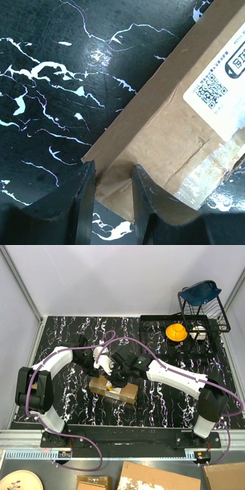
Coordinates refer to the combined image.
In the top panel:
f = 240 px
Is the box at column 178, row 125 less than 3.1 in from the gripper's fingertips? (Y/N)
Y
